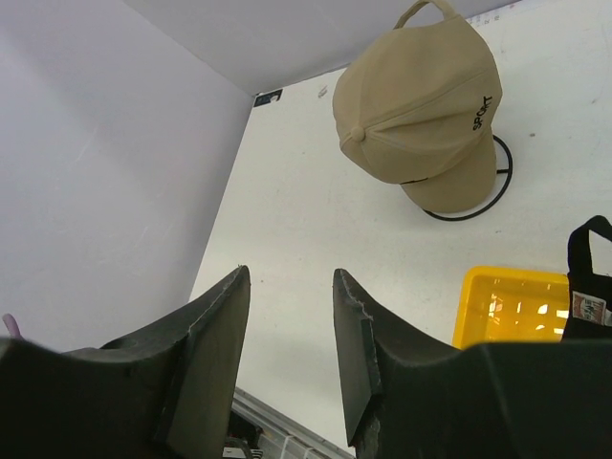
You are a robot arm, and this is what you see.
Query: Does the surface at (40, 301) or the surface at (579, 80) sit farther from the camera?
Result: The surface at (40, 301)
Query: Which one's nearer, the surface at (79, 119) or the surface at (201, 123)?
Result: The surface at (79, 119)
Query: Checking: how far is the surface at (347, 38) from my camera right now? Roughly is fine.
Result: About 78 cm
Query: Where along the depth axis is the surface at (282, 57), counting from the camera? Roughly is fine.
Result: About 88 cm
